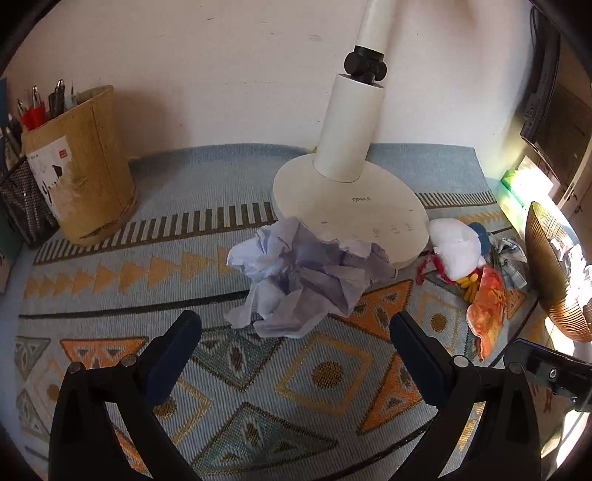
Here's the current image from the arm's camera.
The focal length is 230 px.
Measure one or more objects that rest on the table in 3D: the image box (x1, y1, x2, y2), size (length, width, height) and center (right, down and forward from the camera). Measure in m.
crumpled white paper: [225, 218, 396, 338], [0.091, 0.040, 0.063], [0.009, 0.026, 0.114] m

